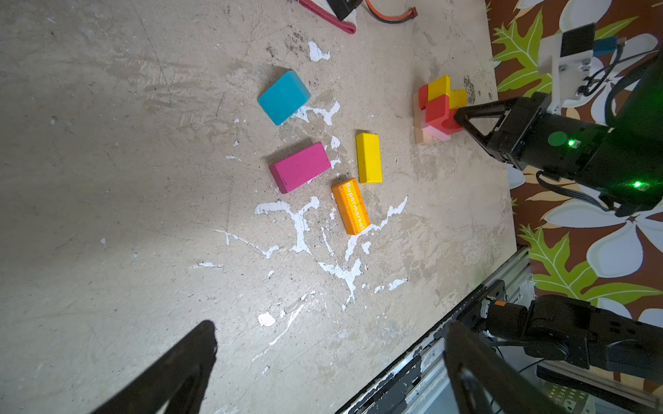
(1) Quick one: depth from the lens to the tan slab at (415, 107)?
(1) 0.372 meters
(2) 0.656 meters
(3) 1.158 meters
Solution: 1
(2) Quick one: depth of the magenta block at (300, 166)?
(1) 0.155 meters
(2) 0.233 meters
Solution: 2
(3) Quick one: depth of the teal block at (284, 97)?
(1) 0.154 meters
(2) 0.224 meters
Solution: 2
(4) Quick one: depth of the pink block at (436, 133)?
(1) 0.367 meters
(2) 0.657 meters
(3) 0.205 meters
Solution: 1
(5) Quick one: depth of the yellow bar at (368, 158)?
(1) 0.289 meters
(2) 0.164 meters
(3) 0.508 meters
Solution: 1
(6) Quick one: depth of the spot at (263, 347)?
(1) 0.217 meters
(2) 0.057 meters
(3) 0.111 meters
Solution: 1
